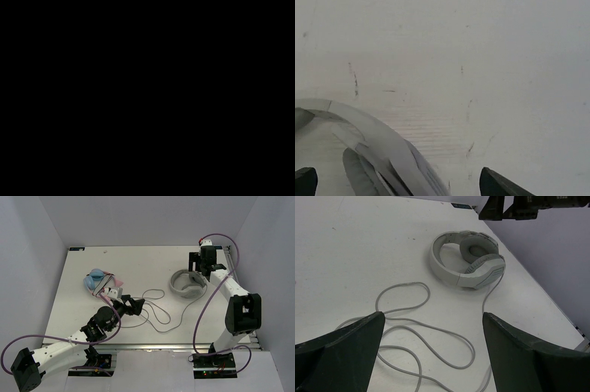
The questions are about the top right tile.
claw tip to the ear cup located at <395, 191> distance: 2 inches
